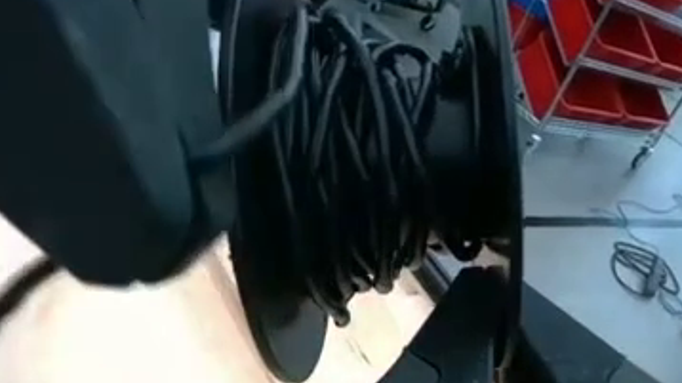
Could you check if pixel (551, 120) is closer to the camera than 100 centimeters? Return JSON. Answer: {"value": false}
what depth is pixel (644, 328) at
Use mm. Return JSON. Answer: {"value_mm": 2138}
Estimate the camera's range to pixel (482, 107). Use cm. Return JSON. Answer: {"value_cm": 10.4}
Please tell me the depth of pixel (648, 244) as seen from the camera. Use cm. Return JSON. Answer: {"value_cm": 277.8}
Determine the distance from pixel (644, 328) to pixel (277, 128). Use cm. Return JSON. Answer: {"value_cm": 238.7}
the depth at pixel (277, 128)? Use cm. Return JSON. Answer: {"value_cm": 10.4}
